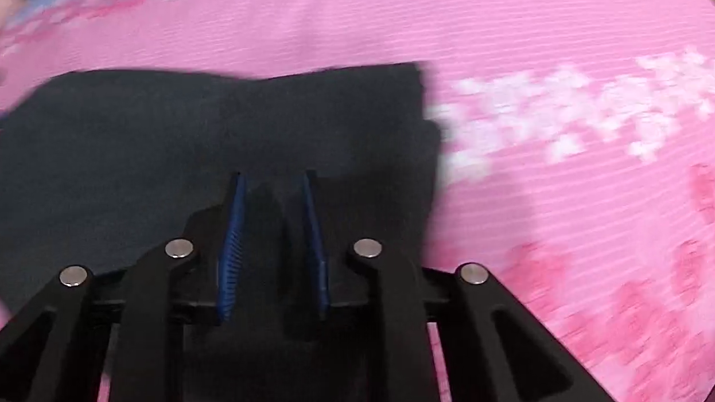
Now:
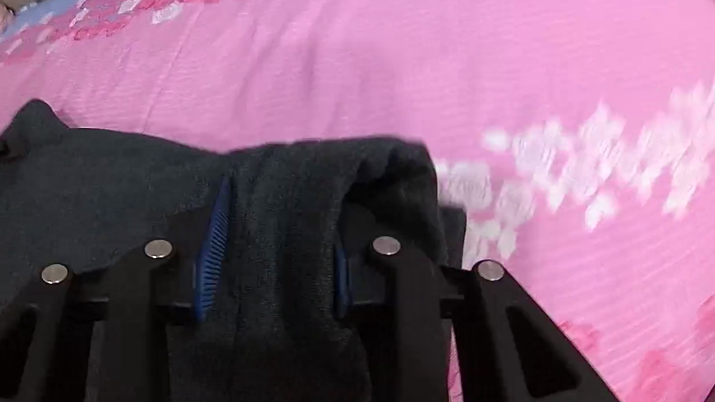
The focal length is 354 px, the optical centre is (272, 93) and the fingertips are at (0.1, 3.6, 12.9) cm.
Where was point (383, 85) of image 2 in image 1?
[372, 45]
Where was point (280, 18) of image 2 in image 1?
out of view
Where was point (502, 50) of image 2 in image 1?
[480, 15]
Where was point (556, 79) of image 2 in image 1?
[529, 40]
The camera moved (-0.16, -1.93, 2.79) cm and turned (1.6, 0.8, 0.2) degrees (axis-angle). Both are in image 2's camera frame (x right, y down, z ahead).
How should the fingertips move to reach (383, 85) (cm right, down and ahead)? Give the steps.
Same point in image 1: (372, 45)
Lens distortion: small
With the camera's turn undone = (372, 45) rotated by (-1.6, -0.8, -0.2) degrees = (366, 55)
Disparity in y = 55 - 85 = -30 px
Pixels from centre = 55 - 93 = -38 px
Depth = (focal length · move down - pixels from centre · move ahead) / disparity = (354 · (-1.93) - (-38) · 2.79) / (-30) = (-683.22 - (-106.02)) / (-30) = -577.2 / (-30) = 19.2 cm
Right of the camera ≈ 6.3 cm
Down from the camera ≈ -0.5 cm
From the fingertips = (right, down, depth) - fingertips = (6.3, -0.5, 19.2) - (0.1, 3.6, 12.9) = (6.2, -4.1, 6.3) cm
Between the fingers? no
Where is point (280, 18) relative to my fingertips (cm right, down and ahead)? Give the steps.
Same point in image 1: out of view, so can't triangulate
Depth ≈ 26.4 cm
Right of the camera = (x - centre x) · depth / focal length = (280 - 272) · 26.4 / 354 = 0.6 cm
Down from the camera = (y - centre y) · depth / focal length = (18 - 93) · 26.4 / 354 = -5.6 cm
From the fingertips = (right, down, depth) - fingertips = (0.6, -5.6, 26.4) - (0.1, 3.6, 12.9) = (0.5, -9.2, 13.5) cm
Between the fingers? no
